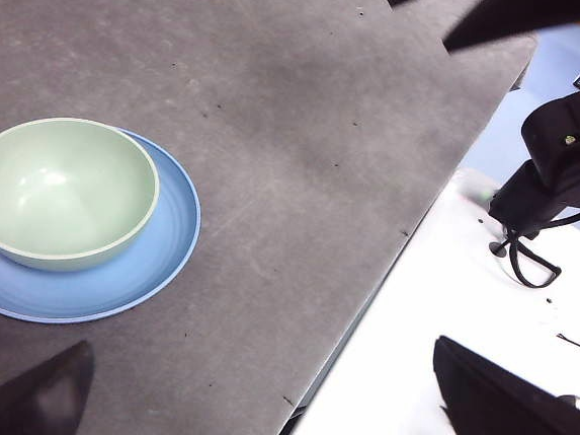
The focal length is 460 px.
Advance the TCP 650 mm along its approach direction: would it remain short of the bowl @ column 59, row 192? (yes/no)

No

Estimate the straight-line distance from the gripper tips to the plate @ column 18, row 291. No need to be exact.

The gap is 30 cm.

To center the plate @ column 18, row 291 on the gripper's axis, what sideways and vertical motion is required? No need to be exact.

Move 19 cm to the left and 9 cm down.

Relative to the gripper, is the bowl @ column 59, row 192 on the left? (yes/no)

Yes

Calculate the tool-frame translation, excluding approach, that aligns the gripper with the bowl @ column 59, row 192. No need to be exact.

The sideways and vertical offset from the gripper's axis to the bowl @ column 59, row 192 is 18 cm to the left and 3 cm down.

